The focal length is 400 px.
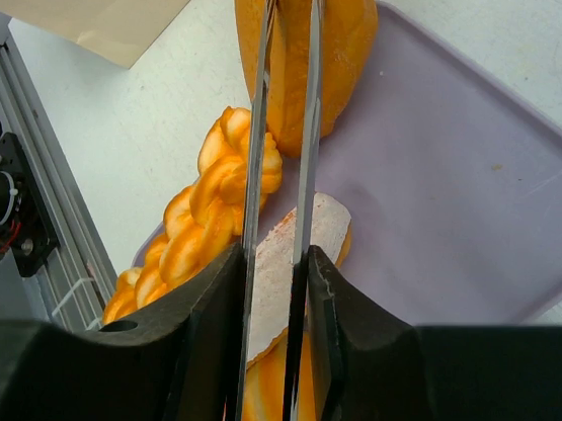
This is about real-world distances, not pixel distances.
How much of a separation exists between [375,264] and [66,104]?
0.42m

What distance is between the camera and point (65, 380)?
0.04m

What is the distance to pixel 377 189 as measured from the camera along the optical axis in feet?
0.84

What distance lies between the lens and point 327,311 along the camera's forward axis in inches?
3.36

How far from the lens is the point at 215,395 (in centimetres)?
9.6

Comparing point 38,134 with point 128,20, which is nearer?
point 128,20

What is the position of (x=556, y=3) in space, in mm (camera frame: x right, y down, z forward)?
(155, -116, 216)

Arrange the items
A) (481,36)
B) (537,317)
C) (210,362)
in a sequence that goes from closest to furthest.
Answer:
(210,362)
(537,317)
(481,36)

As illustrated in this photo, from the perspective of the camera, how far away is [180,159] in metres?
0.36

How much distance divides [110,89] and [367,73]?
0.29 m

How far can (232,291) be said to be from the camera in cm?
12.1

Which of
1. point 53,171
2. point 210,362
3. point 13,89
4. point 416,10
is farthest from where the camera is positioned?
point 13,89

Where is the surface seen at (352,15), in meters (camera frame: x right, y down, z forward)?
(0.035, -0.093, 0.188)

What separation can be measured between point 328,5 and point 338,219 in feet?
0.35

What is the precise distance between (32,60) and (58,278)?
0.998 feet

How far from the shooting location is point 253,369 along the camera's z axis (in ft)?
0.77

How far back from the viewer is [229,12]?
1.147 ft

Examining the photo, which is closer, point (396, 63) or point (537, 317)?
point (537, 317)

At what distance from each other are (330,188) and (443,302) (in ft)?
0.34

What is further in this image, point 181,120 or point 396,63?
point 181,120

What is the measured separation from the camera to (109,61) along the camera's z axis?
43.7 centimetres

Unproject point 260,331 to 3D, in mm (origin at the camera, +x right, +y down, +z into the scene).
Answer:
(-11, 66, 217)

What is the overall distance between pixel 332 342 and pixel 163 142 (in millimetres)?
340
